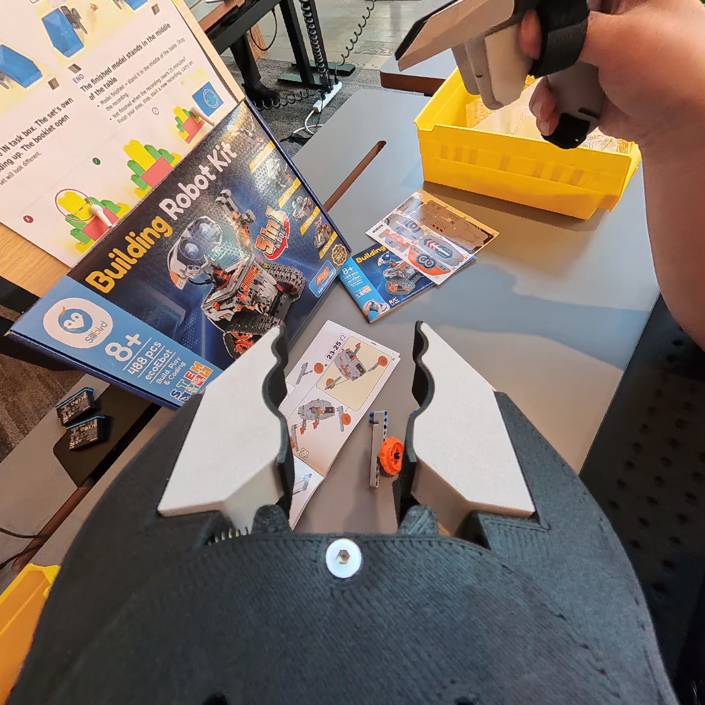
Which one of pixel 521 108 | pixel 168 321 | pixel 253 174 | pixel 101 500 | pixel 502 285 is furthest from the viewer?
pixel 521 108

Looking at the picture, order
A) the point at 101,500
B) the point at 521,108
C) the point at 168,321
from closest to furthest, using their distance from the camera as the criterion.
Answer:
1. the point at 101,500
2. the point at 168,321
3. the point at 521,108

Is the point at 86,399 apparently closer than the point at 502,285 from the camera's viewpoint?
No

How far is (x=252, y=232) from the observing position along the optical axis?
351 mm

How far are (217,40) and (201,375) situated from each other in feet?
5.89

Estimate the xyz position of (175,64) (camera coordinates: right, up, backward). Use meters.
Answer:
(-0.195, 0.318, -0.326)

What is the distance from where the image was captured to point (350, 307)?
17.81 inches

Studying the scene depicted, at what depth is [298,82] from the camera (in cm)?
217.5

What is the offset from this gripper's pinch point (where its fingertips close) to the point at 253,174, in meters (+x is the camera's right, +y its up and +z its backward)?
(-0.113, 0.189, -0.186)

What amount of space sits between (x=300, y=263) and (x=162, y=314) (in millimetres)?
178

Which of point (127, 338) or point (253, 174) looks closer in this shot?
point (127, 338)

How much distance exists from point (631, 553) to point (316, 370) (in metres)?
0.37

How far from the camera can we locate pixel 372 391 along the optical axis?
0.39 metres

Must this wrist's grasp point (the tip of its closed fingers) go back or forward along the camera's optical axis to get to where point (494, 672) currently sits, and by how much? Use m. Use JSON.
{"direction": "back", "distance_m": 0.114}

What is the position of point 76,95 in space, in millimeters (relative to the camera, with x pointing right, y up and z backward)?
(-263, 245, -282)

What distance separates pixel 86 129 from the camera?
292 millimetres

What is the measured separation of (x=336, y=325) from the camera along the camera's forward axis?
443 mm

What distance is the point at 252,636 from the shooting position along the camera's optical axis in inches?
1.66

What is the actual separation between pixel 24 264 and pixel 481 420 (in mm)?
425

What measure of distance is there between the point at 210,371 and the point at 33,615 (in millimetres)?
299

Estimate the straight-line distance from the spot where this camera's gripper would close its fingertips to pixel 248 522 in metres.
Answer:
0.10

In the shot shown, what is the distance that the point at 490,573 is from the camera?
0.158 ft

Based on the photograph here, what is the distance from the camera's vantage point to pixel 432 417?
3.24 inches

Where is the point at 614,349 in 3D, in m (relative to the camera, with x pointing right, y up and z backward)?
(0.311, 0.004, -0.351)

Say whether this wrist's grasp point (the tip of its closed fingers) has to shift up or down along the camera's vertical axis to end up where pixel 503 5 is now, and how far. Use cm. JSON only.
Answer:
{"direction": "up", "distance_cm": 17.2}

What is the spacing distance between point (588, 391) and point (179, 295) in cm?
46.7

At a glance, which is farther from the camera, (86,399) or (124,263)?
(86,399)
